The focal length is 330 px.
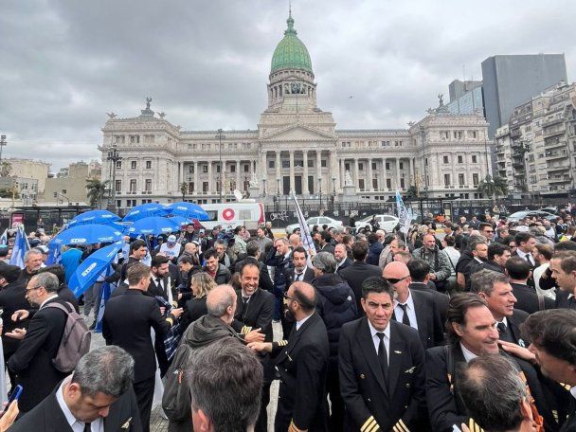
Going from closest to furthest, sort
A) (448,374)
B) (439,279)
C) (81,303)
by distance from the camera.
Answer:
(448,374), (439,279), (81,303)

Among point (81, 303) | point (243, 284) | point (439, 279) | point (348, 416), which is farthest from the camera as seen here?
point (81, 303)

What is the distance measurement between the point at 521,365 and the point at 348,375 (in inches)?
55.6

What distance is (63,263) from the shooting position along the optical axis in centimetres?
835

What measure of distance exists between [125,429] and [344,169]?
73.9 meters

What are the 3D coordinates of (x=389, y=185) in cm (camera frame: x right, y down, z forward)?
(2312, -701, 7444)

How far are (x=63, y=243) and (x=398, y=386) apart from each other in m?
9.09

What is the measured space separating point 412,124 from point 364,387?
263 ft

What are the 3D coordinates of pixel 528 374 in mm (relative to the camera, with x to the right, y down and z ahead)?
(1839, 1215, 2510)

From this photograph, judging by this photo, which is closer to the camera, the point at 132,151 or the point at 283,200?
the point at 283,200

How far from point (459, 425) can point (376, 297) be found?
1.14 m

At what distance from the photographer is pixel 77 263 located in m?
8.37

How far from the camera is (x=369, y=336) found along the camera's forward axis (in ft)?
10.4

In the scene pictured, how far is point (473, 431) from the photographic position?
2.07m

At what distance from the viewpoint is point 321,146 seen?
218 feet

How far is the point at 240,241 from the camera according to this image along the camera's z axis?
36.9 ft

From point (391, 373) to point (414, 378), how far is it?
217 mm

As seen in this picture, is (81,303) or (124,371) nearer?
(124,371)

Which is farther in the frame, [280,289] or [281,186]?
[281,186]

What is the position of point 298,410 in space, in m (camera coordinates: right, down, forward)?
(0.10, 1.81, 3.05)

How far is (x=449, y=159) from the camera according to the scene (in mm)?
68817

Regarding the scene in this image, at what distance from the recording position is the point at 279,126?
6812 centimetres

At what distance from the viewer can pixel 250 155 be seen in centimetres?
7181
